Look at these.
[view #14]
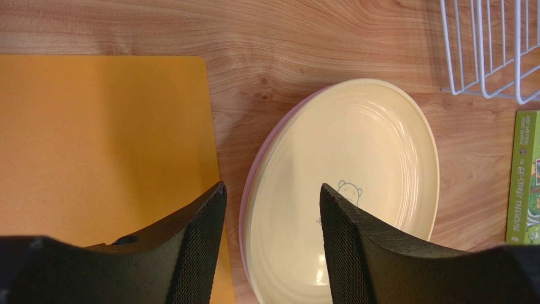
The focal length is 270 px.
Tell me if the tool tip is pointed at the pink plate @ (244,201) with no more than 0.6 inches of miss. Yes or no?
no

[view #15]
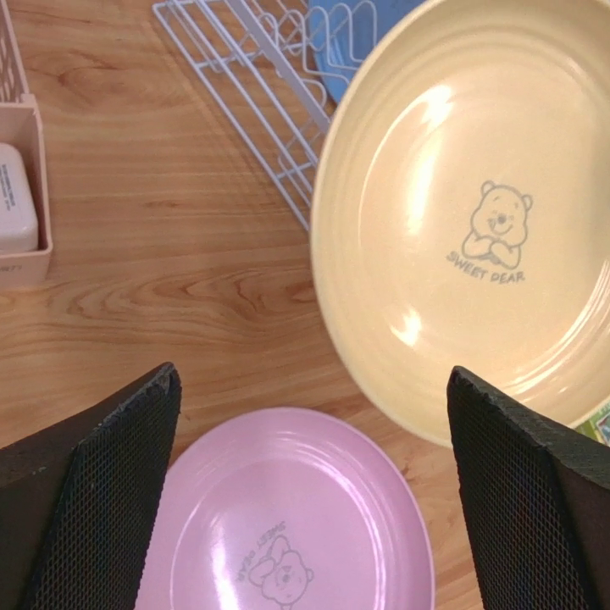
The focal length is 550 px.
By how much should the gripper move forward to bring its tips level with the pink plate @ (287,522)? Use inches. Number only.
1.6

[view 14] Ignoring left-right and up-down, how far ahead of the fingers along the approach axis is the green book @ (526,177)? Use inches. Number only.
5.5

